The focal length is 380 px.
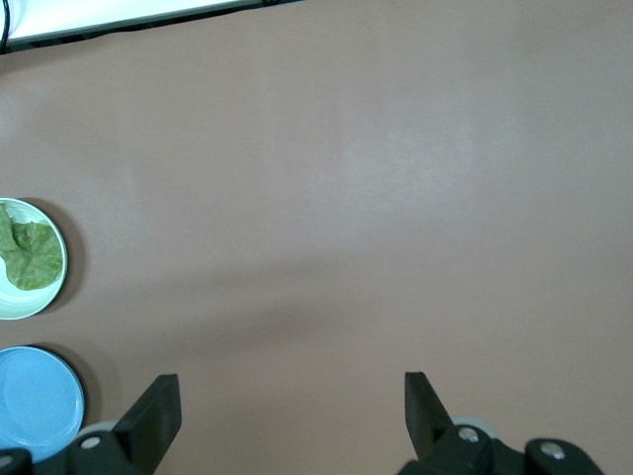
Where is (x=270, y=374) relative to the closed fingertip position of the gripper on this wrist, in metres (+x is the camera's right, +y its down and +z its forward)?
(-0.067, 0.156, 0.445)

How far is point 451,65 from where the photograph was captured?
1.842 feet

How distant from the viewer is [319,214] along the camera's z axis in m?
0.587

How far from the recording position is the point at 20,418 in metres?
0.612

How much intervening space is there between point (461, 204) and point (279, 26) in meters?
0.378

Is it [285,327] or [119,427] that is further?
[285,327]

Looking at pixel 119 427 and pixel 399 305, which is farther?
pixel 399 305

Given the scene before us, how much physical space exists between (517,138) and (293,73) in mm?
348

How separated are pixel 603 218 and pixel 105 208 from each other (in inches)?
30.12

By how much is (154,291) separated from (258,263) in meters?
0.174

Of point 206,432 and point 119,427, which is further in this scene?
point 206,432

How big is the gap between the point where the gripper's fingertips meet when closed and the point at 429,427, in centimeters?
6.6

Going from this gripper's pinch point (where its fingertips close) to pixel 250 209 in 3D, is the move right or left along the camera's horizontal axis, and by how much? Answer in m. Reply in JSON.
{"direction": "left", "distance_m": 0.094}

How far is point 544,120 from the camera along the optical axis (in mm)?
559

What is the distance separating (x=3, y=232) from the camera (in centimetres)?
59.1

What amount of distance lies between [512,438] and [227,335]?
1.545 feet

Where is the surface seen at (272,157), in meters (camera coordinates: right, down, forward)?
(-0.071, -0.124, 0.583)

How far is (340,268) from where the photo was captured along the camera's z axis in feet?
1.903

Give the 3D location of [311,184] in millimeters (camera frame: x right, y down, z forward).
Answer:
(-12, -83, 583)

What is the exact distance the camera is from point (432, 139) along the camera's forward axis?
0.570 m

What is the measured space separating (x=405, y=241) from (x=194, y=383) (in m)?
0.406

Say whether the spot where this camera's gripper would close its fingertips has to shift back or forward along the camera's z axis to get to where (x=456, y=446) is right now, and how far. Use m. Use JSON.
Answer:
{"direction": "back", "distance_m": 0.065}

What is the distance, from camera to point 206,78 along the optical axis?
581 mm

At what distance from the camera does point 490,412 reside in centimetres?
59.0

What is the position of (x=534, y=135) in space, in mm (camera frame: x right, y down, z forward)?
(319, -154, 561)
